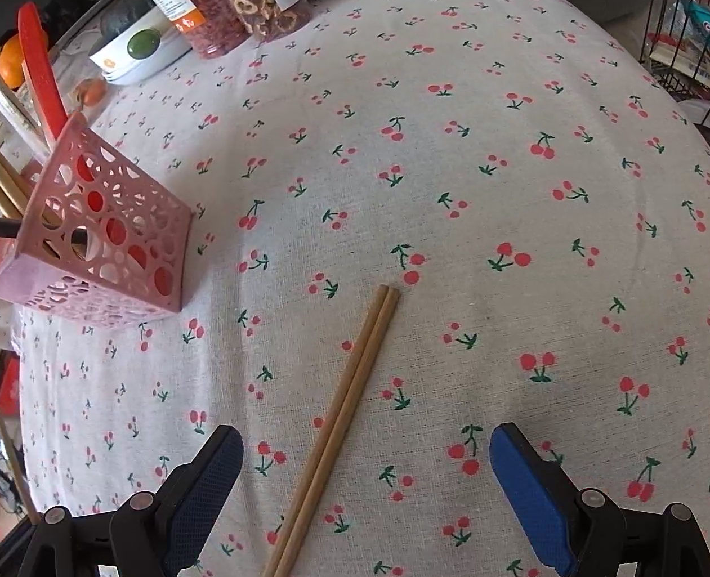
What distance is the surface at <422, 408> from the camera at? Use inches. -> Close to 4.7 inches.
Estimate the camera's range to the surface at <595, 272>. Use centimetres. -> Somewhere near 11.7 centimetres.
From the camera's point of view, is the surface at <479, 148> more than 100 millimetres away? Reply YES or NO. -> YES
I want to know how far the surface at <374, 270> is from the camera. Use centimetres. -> Its depth is about 14.4 centimetres.
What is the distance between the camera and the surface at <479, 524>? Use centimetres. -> The surface at <479, 524> sits about 9.9 centimetres away.
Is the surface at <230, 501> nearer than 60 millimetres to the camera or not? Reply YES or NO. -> NO
